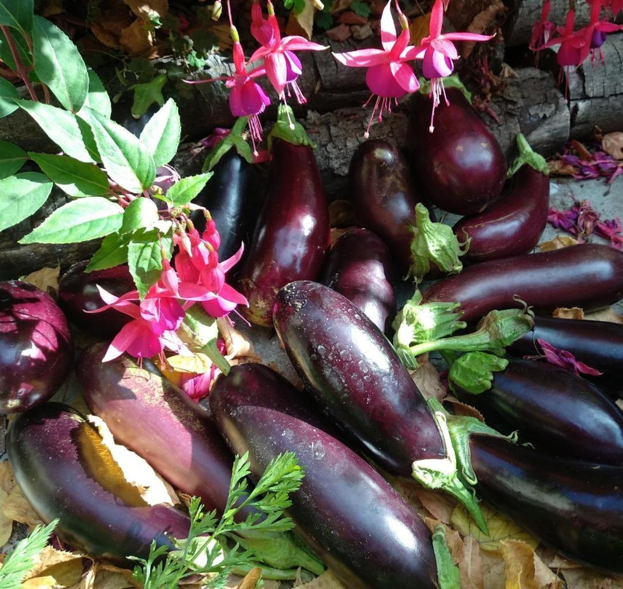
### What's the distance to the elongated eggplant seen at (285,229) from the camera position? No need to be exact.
Around 28 in.

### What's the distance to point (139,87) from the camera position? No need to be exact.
Around 29 in.

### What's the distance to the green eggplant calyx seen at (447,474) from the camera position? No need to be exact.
Around 23 in.

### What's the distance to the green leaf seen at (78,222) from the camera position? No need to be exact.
Around 20 in.

